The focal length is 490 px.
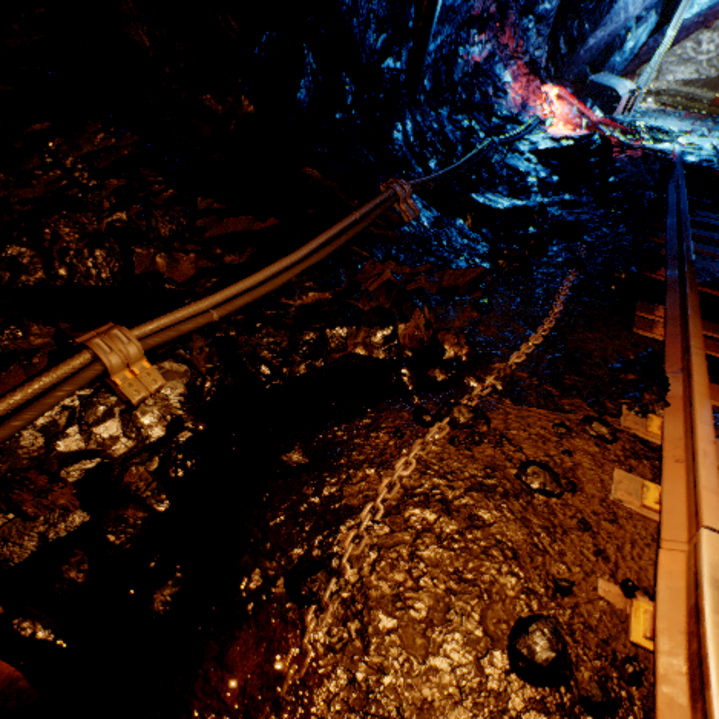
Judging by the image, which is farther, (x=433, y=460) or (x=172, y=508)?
(x=433, y=460)

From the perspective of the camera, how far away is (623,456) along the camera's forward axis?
255 centimetres

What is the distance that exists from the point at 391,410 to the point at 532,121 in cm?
788

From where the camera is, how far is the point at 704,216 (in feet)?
22.8

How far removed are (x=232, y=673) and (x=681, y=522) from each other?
1.91 metres

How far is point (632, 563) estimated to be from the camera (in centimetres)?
200

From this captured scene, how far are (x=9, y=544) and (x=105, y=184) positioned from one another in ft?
7.36

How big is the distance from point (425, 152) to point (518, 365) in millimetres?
4045

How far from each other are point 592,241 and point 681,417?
116 inches

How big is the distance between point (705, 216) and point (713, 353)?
4.36 m

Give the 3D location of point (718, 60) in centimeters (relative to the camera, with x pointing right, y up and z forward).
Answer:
(1833, 1510, 2703)

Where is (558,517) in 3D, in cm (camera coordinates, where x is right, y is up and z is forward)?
(89, -72, 216)

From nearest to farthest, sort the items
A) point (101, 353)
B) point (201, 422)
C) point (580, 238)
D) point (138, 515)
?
point (138, 515)
point (101, 353)
point (201, 422)
point (580, 238)

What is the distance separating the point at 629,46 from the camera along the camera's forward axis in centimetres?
1517

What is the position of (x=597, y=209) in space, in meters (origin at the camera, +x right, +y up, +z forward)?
(3.10, 1.92, 6.69)

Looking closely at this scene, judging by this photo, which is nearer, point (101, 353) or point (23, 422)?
point (23, 422)

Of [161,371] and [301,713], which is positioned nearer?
[301,713]

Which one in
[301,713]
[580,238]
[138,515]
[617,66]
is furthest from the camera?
[617,66]

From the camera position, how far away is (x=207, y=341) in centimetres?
275

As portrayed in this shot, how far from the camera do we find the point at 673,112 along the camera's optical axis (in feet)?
55.1

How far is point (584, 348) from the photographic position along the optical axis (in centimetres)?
347

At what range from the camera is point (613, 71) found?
616 inches

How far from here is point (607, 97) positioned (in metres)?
14.7
